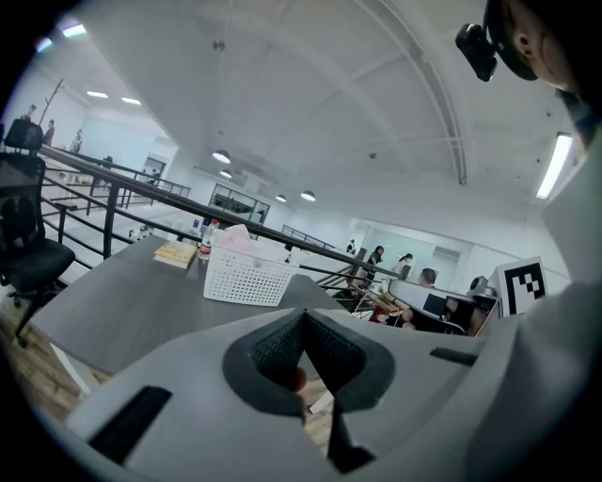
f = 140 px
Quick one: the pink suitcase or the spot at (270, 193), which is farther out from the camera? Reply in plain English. I don't see a pink suitcase.
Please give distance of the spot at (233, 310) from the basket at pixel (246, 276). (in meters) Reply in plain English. distance from the spot at (233, 310) to the basket at pixel (246, 276) is roughly 0.13 m
